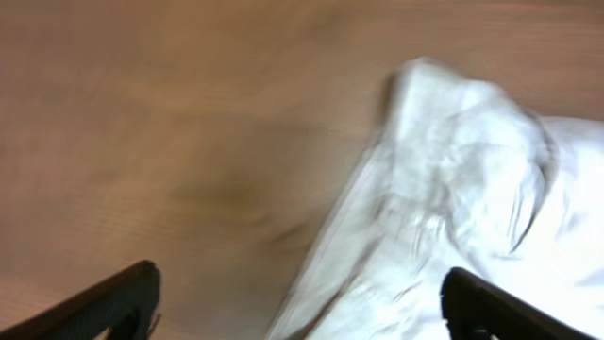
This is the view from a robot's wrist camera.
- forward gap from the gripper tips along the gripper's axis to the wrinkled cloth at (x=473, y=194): 173 mm
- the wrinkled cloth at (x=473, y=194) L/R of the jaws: Right
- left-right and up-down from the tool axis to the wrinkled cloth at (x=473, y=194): Right by 158 mm and down by 71 mm
